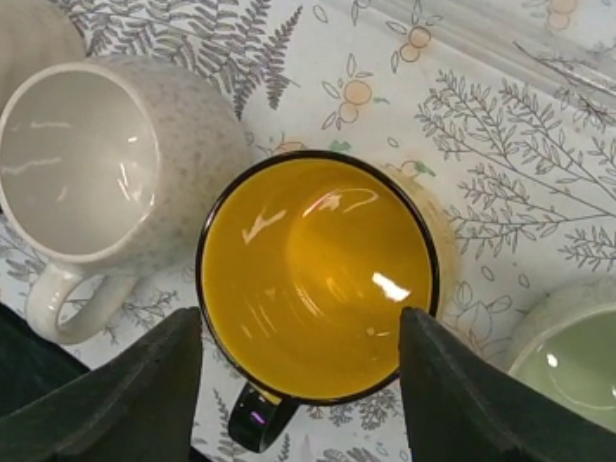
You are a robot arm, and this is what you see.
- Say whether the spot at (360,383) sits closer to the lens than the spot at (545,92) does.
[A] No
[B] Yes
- B
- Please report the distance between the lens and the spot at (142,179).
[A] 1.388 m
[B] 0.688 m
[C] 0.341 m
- C
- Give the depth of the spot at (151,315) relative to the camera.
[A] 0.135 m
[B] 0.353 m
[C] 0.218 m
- B
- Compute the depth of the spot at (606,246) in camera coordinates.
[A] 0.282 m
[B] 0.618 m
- A
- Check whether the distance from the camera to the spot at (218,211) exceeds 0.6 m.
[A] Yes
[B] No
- B
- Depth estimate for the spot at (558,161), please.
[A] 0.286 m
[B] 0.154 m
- A
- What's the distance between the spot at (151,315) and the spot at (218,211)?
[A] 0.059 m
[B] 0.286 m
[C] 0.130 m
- C
